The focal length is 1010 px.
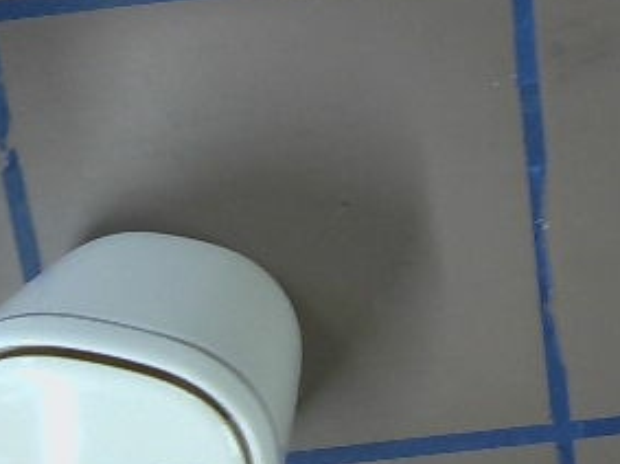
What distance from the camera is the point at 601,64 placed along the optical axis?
1.456ft

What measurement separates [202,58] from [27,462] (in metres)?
0.19

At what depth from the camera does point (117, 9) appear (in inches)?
18.15

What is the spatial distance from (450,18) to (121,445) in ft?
0.73

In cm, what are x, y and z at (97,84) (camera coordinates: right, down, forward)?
(-9.6, -6.8, 47.3)

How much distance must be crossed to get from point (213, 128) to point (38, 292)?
0.11m

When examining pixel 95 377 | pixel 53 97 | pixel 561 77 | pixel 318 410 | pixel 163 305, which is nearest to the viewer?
pixel 95 377

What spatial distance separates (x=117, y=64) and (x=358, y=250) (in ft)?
0.46

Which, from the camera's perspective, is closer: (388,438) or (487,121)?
(487,121)

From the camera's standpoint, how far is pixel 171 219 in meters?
0.49

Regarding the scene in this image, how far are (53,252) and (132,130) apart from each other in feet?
0.24

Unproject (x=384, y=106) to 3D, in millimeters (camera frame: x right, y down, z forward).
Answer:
(34, -58, 462)

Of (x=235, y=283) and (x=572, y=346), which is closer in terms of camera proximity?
(x=235, y=283)

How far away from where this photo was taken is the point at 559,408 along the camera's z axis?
500 millimetres

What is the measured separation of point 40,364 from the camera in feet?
1.21

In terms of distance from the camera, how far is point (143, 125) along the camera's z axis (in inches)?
18.80

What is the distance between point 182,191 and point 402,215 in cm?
10.3

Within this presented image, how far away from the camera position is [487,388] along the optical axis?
50.1 centimetres

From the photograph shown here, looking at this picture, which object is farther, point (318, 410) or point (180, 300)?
point (318, 410)

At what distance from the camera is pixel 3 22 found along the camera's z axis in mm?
468

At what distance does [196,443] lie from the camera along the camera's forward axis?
0.37m

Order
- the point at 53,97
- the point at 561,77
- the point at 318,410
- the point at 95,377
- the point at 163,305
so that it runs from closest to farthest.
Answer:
the point at 95,377 → the point at 163,305 → the point at 561,77 → the point at 53,97 → the point at 318,410

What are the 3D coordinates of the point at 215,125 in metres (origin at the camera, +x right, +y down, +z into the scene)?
(-0.043, -0.049, 0.474)
